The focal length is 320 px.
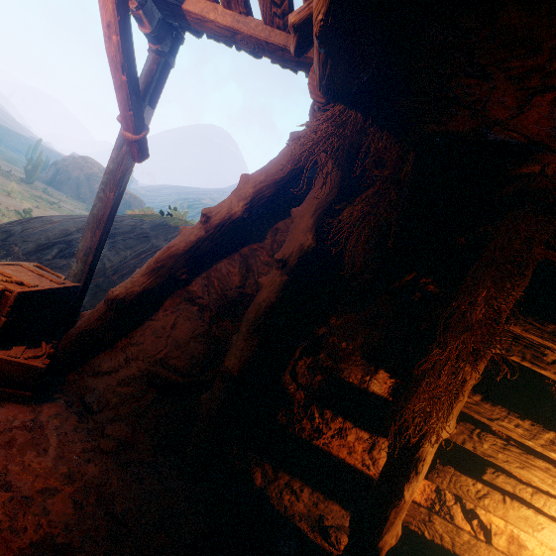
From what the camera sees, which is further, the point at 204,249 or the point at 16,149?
the point at 16,149

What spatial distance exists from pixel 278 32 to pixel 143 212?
6.03 m

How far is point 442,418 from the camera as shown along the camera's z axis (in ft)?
9.06

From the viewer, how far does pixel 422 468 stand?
9.92 feet

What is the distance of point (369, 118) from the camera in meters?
2.77

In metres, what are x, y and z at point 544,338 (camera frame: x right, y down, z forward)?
(2.67, 0.61, 3.24)

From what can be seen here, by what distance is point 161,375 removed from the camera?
3685mm

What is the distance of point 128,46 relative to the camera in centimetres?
310

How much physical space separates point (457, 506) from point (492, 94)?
4315 mm

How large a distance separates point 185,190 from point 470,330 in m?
83.1

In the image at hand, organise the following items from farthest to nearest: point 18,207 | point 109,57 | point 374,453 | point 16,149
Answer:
point 16,149, point 18,207, point 374,453, point 109,57

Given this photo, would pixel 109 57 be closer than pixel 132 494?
No

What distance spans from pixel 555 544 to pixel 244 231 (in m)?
4.57

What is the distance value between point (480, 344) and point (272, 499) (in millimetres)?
2942

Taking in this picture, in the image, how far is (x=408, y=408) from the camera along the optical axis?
303 cm

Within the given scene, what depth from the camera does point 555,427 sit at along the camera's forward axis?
335 centimetres

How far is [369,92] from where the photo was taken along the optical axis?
2717 mm

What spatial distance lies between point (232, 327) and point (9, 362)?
2212 millimetres

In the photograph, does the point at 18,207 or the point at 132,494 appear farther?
the point at 18,207

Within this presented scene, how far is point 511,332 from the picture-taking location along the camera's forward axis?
3.28m

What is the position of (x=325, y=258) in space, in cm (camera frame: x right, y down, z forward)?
(55, -23, 372)

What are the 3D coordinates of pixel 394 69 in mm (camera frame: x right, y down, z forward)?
(901, -1610, 2490)

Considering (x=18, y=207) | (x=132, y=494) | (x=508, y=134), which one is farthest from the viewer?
(x=18, y=207)
